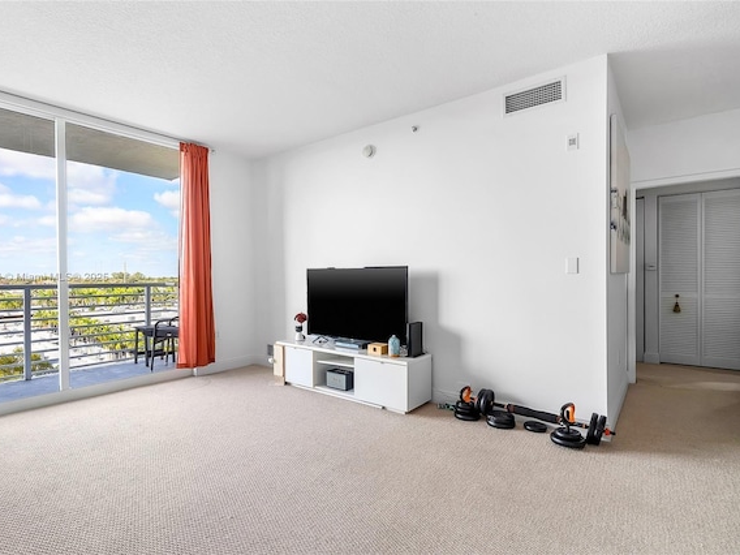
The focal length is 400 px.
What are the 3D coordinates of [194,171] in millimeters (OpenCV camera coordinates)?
(-1968, -1189, 4430)

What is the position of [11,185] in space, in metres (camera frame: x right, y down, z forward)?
(-3.25, -0.83, 3.53)

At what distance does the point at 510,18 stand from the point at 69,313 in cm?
431

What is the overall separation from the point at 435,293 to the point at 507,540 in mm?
2125

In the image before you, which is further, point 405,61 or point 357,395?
point 357,395

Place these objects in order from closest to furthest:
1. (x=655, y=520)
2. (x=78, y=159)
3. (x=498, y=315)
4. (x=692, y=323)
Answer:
(x=655, y=520) < (x=498, y=315) < (x=78, y=159) < (x=692, y=323)

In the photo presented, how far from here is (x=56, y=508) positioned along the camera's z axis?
188 cm

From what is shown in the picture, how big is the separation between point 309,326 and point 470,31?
2.92 metres

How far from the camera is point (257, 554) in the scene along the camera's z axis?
1577mm

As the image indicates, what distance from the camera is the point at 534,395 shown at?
309 cm

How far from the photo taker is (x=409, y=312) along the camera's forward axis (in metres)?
3.74

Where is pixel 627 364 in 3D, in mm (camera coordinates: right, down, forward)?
(2598, 878, 4136)

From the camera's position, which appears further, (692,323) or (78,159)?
(692,323)

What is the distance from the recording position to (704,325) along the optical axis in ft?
15.9

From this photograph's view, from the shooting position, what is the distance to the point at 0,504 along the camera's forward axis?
6.24ft

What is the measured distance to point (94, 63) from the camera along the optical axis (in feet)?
8.86

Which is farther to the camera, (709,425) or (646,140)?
(646,140)

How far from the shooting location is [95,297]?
422 cm

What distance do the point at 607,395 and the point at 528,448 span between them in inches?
28.1

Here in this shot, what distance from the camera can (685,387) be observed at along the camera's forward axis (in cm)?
404

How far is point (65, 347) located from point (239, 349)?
1.85m

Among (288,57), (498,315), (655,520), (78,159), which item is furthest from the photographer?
(78,159)

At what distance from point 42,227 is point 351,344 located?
3.02m
